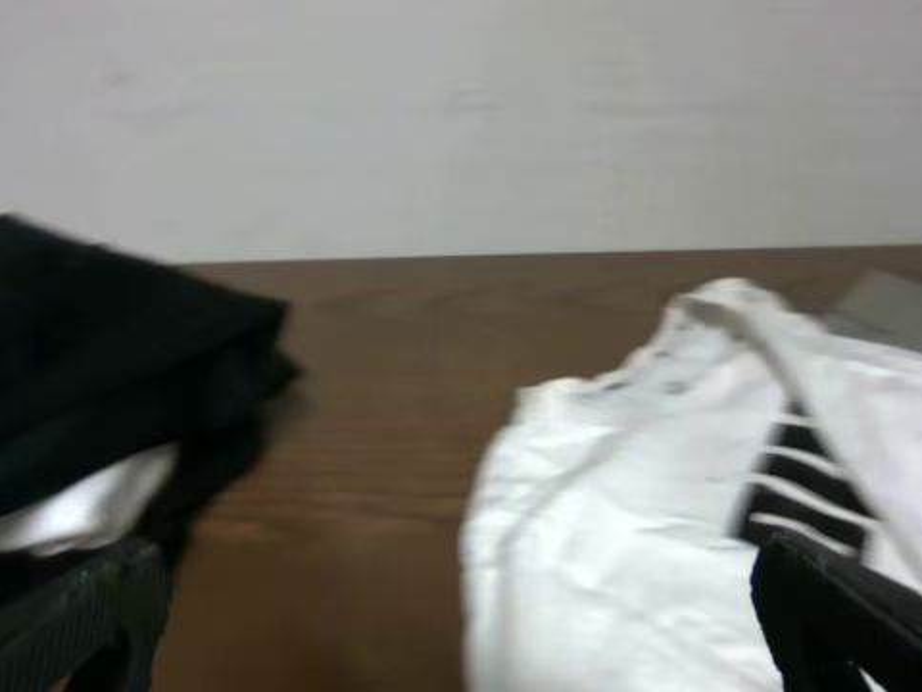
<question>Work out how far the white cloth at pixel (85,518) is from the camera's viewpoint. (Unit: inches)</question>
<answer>approximately 9.3 inches</answer>
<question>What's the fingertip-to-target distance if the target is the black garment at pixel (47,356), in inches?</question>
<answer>approximately 10.4 inches</answer>
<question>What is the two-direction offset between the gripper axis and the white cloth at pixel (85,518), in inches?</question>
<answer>5.7 inches left / 3.5 inches down</answer>
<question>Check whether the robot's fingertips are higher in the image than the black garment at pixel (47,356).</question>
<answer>no</answer>
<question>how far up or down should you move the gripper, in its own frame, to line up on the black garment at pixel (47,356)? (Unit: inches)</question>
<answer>2.1 inches down</answer>
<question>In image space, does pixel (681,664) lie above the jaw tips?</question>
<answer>no</answer>
